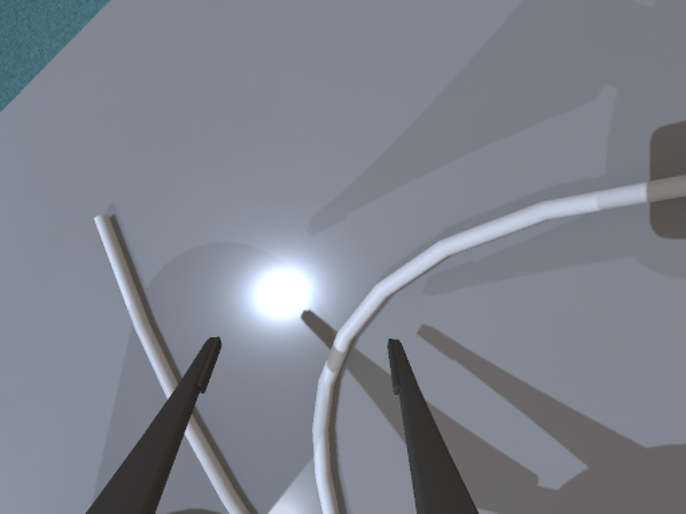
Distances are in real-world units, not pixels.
the point at (615, 371) to the point at (659, 118) dist - 7.6 cm
viewer distance to the point at (615, 371) - 10.5 cm
closest to lens, the point at (659, 118) or the point at (71, 379) - The point at (659, 118)
the point at (31, 102) distance from viewpoint - 17.9 cm
Distance (the point at (371, 312), the point at (292, 366)) - 4.1 cm
the point at (292, 366) z distance from camera - 13.7 cm
